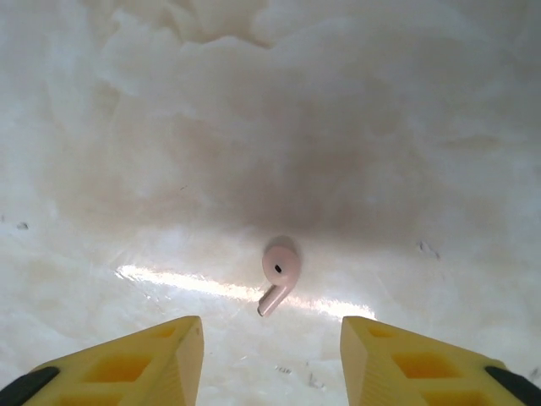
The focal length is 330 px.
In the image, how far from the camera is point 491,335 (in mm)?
146

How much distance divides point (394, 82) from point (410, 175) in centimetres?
3.8

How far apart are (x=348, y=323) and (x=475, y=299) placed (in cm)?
9.2

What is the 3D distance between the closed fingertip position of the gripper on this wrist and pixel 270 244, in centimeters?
5.5

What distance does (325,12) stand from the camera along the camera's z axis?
12.7 centimetres

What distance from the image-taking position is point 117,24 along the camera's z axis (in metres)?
0.132

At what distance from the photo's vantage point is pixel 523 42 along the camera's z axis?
12.5 cm

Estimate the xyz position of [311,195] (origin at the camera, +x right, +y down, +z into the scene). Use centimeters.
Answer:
(1.7, -0.5, 14.0)

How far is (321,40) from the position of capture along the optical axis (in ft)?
0.421

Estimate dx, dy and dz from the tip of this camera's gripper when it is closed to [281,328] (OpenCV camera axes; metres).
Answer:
(0.004, 0.020, 0.058)

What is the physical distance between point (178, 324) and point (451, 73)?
0.432 feet

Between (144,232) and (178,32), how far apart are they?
0.276 ft

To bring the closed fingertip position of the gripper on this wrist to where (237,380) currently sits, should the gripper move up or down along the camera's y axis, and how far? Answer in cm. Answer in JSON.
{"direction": "down", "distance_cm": 4.8}

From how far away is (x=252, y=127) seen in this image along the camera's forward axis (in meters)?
0.136

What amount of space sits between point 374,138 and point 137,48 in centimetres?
10.2

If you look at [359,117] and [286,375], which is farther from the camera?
[286,375]

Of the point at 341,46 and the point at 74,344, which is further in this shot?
the point at 74,344

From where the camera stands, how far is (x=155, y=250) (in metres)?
0.148

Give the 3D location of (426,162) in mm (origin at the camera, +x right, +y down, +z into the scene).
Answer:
(63, -18, 135)

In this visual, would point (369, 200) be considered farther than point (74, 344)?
No

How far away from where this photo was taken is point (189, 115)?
0.137 meters

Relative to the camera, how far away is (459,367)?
6.3 cm

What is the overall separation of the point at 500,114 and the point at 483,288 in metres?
0.073

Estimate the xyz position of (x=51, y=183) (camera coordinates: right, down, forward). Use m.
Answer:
(-0.097, -0.010, 0.145)

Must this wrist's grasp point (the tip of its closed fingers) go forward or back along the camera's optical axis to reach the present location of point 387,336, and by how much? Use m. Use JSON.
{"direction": "back", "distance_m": 0.017}
